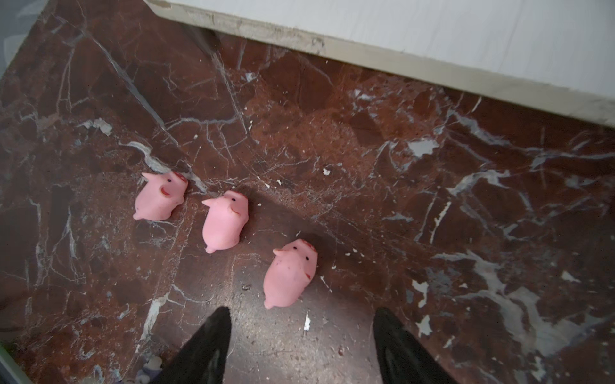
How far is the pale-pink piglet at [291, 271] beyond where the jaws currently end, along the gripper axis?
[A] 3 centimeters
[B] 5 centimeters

B

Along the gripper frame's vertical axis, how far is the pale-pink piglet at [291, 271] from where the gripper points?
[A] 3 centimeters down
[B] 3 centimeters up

A

